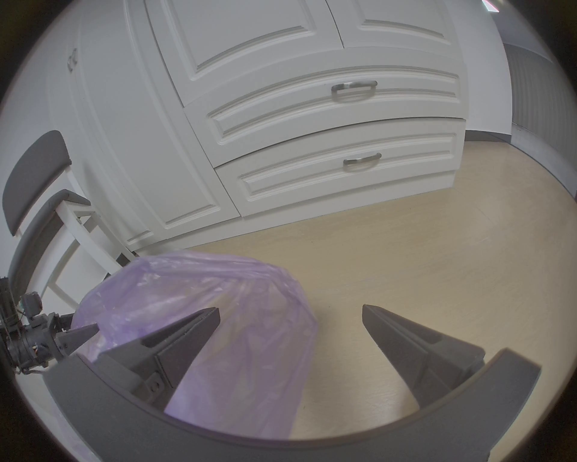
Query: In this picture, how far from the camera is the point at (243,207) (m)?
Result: 0.489 metres or so.
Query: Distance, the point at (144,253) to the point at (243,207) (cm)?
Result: About 73.6 centimetres.
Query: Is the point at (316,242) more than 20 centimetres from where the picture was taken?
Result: Yes
